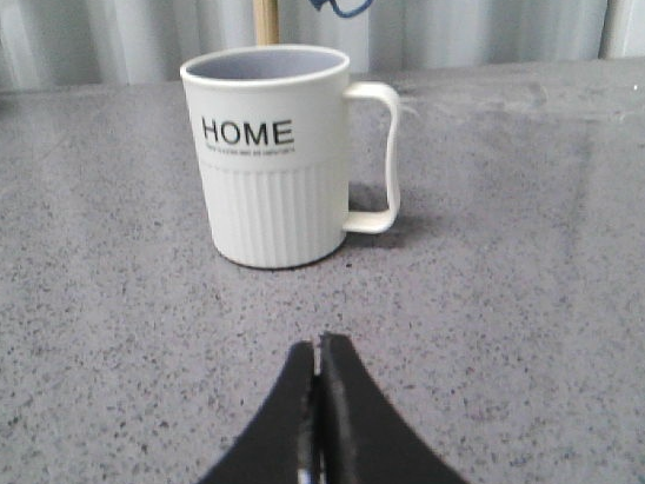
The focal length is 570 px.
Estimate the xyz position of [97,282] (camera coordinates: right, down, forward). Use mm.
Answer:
(-113, 20, 290)

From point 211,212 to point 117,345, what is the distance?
0.272ft

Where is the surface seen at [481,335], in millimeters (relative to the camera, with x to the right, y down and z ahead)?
(66, 38, 239)

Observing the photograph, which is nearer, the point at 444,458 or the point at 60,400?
the point at 444,458

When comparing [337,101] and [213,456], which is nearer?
[213,456]

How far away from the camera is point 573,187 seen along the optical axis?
361 mm

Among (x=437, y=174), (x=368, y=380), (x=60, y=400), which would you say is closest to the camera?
(x=368, y=380)

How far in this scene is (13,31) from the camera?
2.044 ft

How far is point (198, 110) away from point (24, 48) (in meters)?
0.49

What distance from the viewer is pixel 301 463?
0.07 metres

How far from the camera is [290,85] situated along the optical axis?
237 millimetres

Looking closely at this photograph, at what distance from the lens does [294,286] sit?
27.8 centimetres

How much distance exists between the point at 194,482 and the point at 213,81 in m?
0.15

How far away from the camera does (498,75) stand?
0.61 metres

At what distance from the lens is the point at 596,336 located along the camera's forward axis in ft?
0.77

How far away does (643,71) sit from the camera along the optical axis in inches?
23.43

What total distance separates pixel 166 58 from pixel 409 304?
0.51 metres

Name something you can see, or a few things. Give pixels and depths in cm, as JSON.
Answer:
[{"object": "cup", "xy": [279, 154], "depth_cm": 25.4}]
